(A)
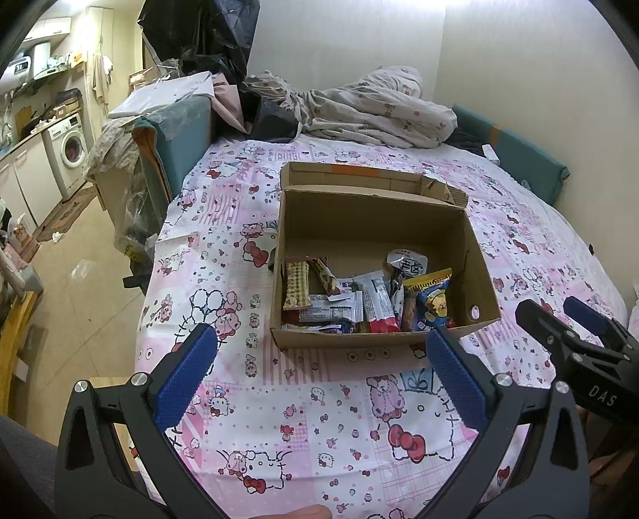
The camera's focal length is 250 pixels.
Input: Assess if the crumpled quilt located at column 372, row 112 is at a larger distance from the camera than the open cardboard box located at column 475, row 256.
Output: Yep.
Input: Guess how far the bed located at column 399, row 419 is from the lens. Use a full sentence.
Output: The z-distance from the camera to the bed located at column 399, row 419 is 0.236 m.
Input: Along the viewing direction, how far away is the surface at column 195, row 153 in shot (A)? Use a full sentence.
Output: Judging by eye, the surface at column 195, row 153 in shot (A) is 0.619 m from the camera.
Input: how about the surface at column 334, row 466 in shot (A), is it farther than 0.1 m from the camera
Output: Yep.
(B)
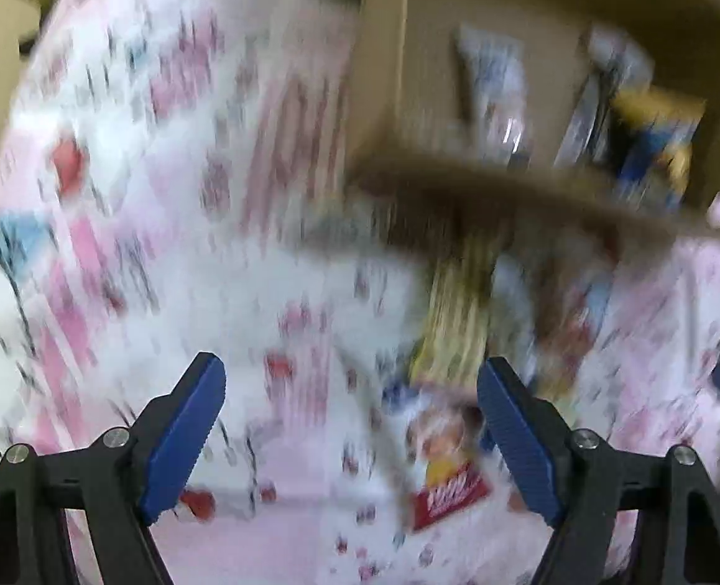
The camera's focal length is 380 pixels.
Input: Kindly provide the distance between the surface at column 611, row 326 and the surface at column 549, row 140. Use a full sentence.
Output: The distance separating the surface at column 611, row 326 and the surface at column 549, row 140 is roughly 0.123 m.
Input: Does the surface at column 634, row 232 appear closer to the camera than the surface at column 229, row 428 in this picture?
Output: Nope.
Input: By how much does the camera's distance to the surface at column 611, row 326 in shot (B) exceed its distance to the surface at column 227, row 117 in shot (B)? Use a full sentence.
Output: Relative to the camera, the surface at column 611, row 326 in shot (B) is deeper than the surface at column 227, row 117 in shot (B) by 0.035 m.
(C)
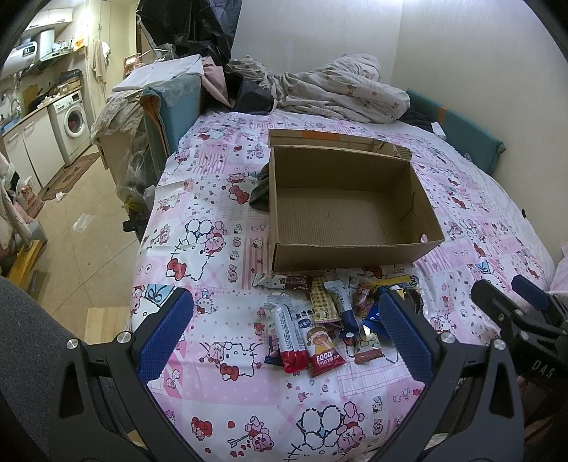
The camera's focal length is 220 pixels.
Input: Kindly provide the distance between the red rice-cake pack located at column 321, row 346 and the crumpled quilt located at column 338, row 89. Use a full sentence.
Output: Measured point to point, the red rice-cake pack located at column 321, row 346 and the crumpled quilt located at column 338, row 89 are 1.129 m apart.
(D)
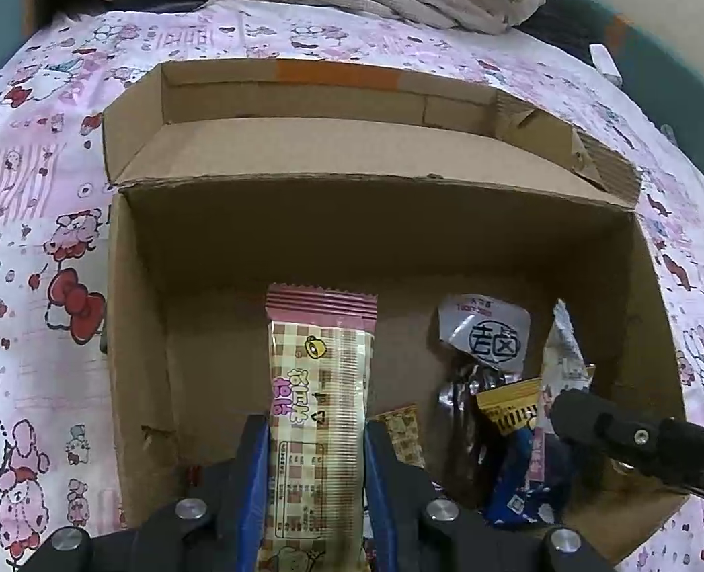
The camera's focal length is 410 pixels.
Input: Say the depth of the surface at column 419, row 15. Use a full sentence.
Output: In camera coordinates, the surface at column 419, row 15 has a depth of 0.743 m.
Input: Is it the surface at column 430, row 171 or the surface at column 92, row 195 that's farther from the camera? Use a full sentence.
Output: Comparing the surface at column 430, row 171 with the surface at column 92, row 195, the object at greater depth is the surface at column 92, row 195.
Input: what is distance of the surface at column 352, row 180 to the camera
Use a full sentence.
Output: The depth of the surface at column 352, row 180 is 0.156 m.
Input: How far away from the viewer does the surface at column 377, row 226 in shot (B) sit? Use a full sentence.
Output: The distance from the camera to the surface at column 377, row 226 in shot (B) is 0.184 m.
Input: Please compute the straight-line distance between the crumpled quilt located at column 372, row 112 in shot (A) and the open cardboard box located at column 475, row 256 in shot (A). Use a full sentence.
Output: The Euclidean distance from the crumpled quilt located at column 372, row 112 in shot (A) to the open cardboard box located at column 475, row 256 in shot (A) measures 0.883 m.
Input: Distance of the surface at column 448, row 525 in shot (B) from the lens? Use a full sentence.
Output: The camera is separated from the surface at column 448, row 525 in shot (B) by 0.165 m.
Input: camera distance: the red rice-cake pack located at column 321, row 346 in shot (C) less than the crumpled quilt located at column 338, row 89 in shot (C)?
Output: Yep.
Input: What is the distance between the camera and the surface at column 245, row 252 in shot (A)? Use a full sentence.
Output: The range from the camera to the surface at column 245, row 252 in shot (A) is 0.410 m.
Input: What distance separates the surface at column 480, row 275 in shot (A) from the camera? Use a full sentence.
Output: The surface at column 480, row 275 in shot (A) sits 0.296 m from the camera.
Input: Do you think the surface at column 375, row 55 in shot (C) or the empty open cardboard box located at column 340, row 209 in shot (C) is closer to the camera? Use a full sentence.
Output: Between the surface at column 375, row 55 in shot (C) and the empty open cardboard box located at column 340, row 209 in shot (C), the lens is nearest to the empty open cardboard box located at column 340, row 209 in shot (C).
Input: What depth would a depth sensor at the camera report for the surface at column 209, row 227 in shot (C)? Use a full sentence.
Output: The distance between the lens and the surface at column 209, row 227 in shot (C) is 0.388 m.
